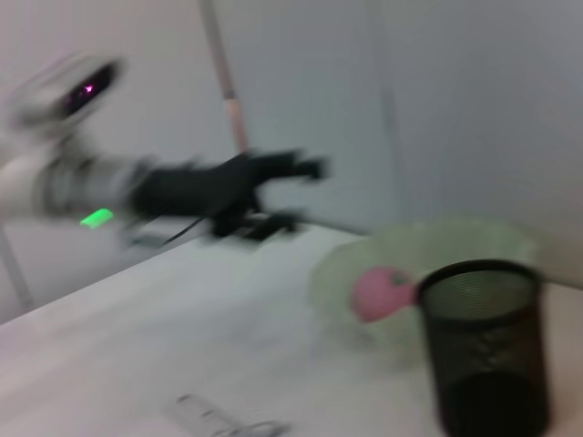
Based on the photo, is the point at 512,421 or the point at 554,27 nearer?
the point at 512,421

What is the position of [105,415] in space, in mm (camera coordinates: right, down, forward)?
(-184, 187, 532)

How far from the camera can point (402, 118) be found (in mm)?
645

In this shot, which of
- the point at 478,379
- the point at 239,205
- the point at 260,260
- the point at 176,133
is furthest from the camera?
the point at 176,133

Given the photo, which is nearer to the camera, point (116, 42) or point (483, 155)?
point (483, 155)

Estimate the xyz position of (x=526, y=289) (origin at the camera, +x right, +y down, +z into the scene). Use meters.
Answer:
(0.154, 0.047, 0.374)

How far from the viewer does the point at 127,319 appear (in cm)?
73.1

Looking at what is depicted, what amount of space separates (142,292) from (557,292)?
0.546 metres

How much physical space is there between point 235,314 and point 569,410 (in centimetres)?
37.9

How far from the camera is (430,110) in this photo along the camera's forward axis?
60.4 cm

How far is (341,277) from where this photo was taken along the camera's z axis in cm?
60.2

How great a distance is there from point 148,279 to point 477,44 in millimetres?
576

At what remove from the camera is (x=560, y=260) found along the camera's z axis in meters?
0.541

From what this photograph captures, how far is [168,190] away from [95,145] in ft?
1.561

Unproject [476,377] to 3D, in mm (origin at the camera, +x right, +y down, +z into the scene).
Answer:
(113, 100, 351)

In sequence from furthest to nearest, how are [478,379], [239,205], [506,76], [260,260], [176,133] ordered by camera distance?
[176,133]
[260,260]
[506,76]
[239,205]
[478,379]

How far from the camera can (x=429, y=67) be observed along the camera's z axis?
58.2 cm

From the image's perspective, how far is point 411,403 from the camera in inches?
17.17

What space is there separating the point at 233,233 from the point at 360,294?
138 mm

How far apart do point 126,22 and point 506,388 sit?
76.8 cm

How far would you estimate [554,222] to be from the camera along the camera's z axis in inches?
20.88

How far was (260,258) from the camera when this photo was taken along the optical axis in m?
0.815

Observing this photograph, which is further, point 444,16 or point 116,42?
point 116,42
